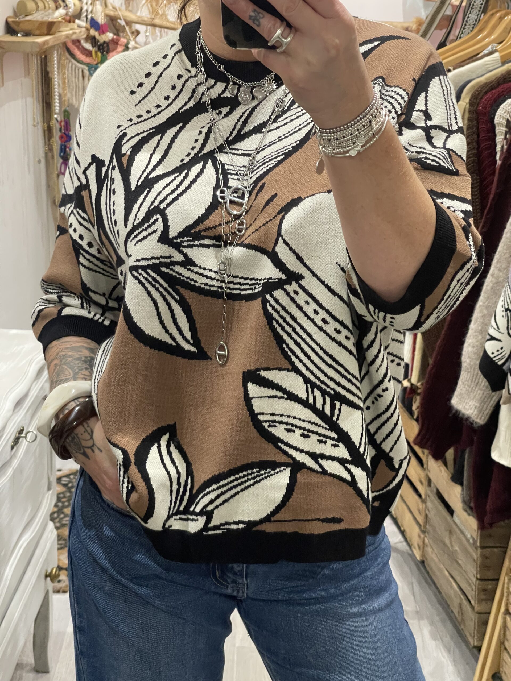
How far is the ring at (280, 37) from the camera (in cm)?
117.0
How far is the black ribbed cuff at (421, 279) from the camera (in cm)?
136.0
